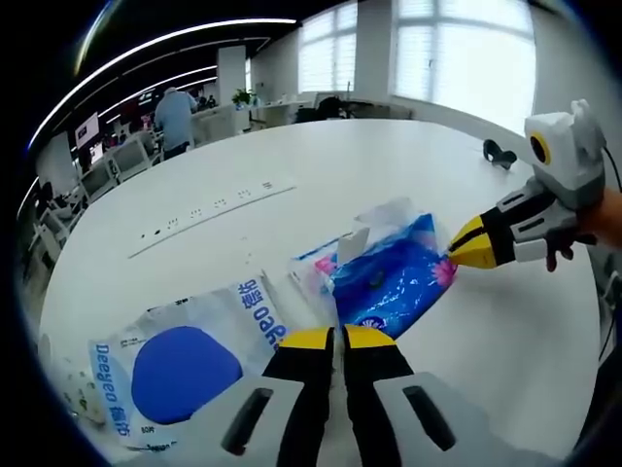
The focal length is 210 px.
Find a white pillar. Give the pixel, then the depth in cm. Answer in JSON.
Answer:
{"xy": [231, 78], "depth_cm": 360.7}

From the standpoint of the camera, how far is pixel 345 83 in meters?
2.502

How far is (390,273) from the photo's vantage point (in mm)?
164

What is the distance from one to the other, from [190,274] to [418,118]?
2.502m

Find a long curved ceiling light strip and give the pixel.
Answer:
(163, 38)

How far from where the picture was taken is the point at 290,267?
18.8 cm

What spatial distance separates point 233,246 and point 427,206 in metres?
0.270

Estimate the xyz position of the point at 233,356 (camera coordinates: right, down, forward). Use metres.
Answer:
(-0.068, 0.081, 0.115)

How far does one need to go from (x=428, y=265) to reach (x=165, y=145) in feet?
8.465

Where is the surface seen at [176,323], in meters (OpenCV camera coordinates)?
(-0.129, 0.069, 0.124)

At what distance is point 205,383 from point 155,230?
0.265 m

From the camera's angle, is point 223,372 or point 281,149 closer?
point 223,372

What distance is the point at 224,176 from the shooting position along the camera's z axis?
36.9 cm

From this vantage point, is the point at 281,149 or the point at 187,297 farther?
the point at 281,149

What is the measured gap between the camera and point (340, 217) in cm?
25.6

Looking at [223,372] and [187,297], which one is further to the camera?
[187,297]

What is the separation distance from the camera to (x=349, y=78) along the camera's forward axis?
2404 mm

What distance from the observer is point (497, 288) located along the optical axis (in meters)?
0.168

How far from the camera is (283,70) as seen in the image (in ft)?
11.387

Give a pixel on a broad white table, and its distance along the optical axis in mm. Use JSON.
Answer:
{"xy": [321, 165], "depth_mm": 392}
